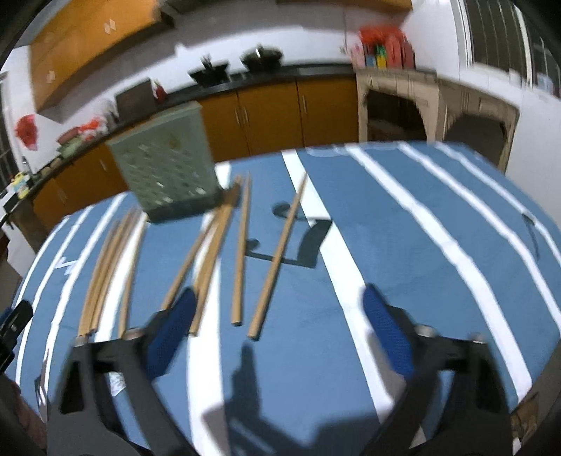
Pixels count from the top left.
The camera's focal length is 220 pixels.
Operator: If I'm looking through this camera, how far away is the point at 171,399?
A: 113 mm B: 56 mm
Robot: A
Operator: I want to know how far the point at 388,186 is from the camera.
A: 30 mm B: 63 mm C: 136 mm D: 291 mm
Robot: D
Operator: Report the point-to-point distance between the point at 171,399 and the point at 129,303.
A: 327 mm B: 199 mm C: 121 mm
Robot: C
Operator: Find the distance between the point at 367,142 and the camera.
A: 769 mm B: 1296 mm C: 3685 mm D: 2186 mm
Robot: B
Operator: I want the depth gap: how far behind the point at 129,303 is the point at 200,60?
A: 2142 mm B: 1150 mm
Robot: B
